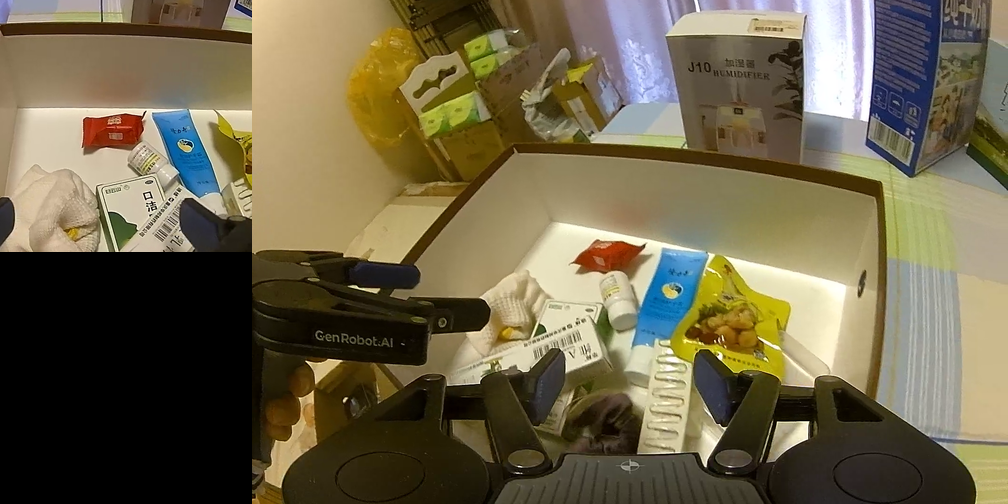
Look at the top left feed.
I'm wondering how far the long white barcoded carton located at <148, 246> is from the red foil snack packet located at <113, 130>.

About 12.8 cm.

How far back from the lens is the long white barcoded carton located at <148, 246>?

About 20.4 cm.

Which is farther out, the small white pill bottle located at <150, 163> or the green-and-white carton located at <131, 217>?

The small white pill bottle.

